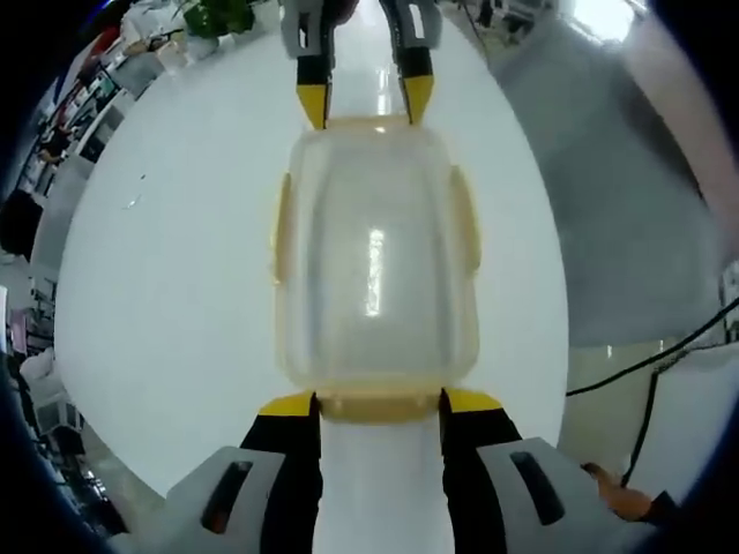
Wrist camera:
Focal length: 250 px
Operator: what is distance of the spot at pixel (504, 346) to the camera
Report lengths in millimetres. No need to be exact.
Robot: 180 millimeters.
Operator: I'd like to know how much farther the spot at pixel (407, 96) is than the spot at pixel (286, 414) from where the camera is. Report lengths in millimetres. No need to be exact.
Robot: 56 millimeters.
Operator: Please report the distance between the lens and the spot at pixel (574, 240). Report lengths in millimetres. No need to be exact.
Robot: 202 millimeters.
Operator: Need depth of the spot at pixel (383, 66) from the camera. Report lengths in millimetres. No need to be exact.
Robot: 271 millimeters.
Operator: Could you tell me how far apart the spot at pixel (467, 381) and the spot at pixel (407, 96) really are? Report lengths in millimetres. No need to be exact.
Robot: 219 millimeters.
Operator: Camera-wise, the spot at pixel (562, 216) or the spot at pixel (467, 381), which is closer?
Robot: The spot at pixel (467, 381).
